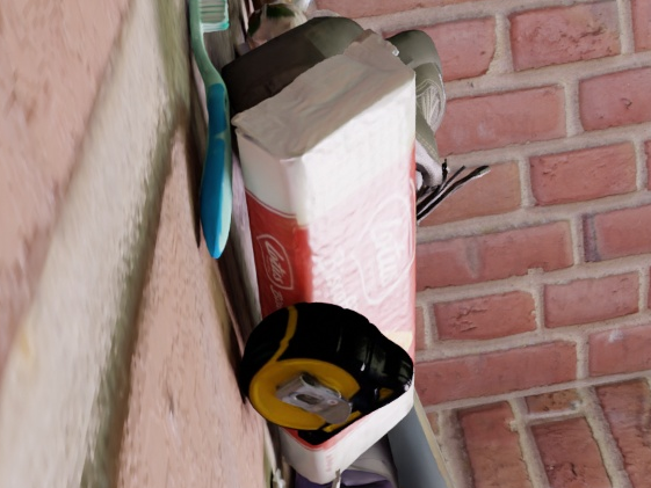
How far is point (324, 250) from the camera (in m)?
0.461
